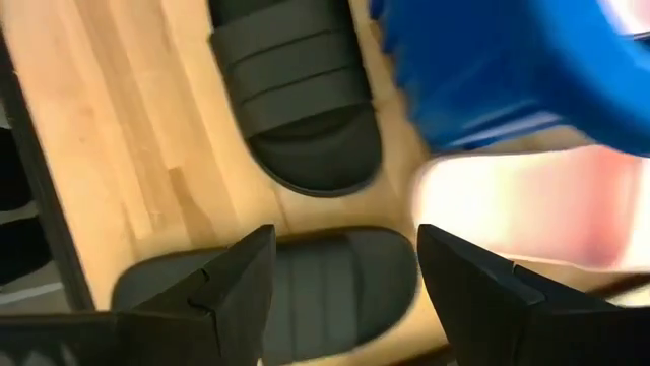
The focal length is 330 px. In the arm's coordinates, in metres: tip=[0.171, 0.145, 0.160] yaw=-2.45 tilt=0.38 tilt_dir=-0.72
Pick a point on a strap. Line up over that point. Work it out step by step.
Strap: at (335, 90)
Spot straight below the gripper: (349, 207)
Error right in the image ≈ -0.011 m
Error up in the image ≈ 0.084 m
Image right, in the arm's axes = (cos(yaw), sin(yaw)) = (cos(-2.45), sin(-2.45)) = (-0.770, -0.638)
Image up, in the arm's axes = (-sin(yaw), cos(yaw)) = (0.638, -0.770)
Move = error right × image right + error up × image up = -0.011 × (-0.770, -0.638) + 0.084 × (0.638, -0.770) = (0.062, -0.058) m
New position = tip + move = (0.171, 0.145) + (0.062, -0.058) = (0.233, 0.087) m
Distance to move = √(0.062² + (-0.058)²) = 0.085 m
Already lined up (within 0.02 m)? 0.085 ≥ 0.02, so no
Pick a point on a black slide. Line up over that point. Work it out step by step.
Black slide: at (282, 41)
Spot straight below the gripper: (349, 207)
Error right in the image ≈ -0.046 m
Error up in the image ≈ 0.116 m
Image right, in the arm's axes = (cos(yaw), sin(yaw)) = (cos(-2.45), sin(-2.45)) = (-0.770, -0.638)
Image up, in the arm's axes = (-sin(yaw), cos(yaw)) = (0.638, -0.770)
Move = error right × image right + error up × image up = -0.046 × (-0.770, -0.638) + 0.116 × (0.638, -0.770) = (0.109, -0.060) m
New position = tip + move = (0.171, 0.145) + (0.109, -0.060) = (0.280, 0.085) m
Distance to move = √(0.109² + (-0.060)²) = 0.124 m
Already lined up (within 0.02 m)? 0.124 ≥ 0.02, so no
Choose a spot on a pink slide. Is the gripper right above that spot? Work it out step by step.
Pink slide: at (551, 207)
Spot straight below the gripper: (349, 207)
Error right in the image ≈ 0.174 m
Error up in the image ≈ 0.000 m
Image right, in the arm's axes = (cos(yaw), sin(yaw)) = (cos(-2.45), sin(-2.45)) = (-0.770, -0.638)
Image up, in the arm's axes = (-sin(yaw), cos(yaw)) = (0.638, -0.770)
Move = error right × image right + error up × image up = 0.174 × (-0.770, -0.638) + 0.000 × (0.638, -0.770) = (-0.134, -0.111) m
New position = tip + move = (0.171, 0.145) + (-0.134, -0.111) = (0.037, 0.034) m
Distance to move = √((-0.134)² + (-0.111)²) = 0.174 m
Lined up (within 0.02 m)? 0.174 ≥ 0.02, so no
